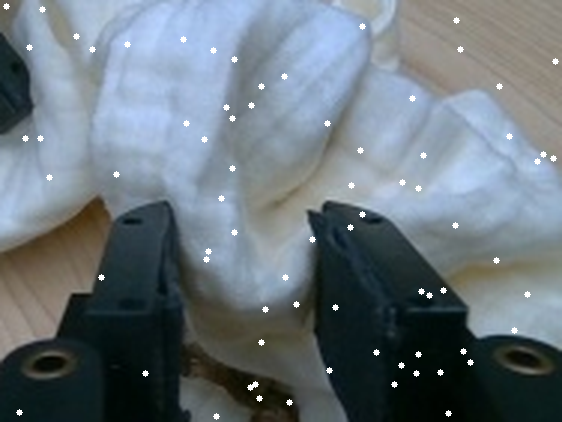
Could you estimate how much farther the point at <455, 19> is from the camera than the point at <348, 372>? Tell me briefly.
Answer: Around 13 centimeters, I think.
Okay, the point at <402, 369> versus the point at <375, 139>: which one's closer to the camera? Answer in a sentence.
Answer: That's the point at <402, 369>.
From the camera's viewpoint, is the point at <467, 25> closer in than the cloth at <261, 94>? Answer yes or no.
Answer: no
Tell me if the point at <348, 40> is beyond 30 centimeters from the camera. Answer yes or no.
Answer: no
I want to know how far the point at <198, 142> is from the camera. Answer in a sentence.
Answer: The depth is 10 centimeters.
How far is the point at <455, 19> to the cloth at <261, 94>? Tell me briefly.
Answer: Roughly 12 centimeters.
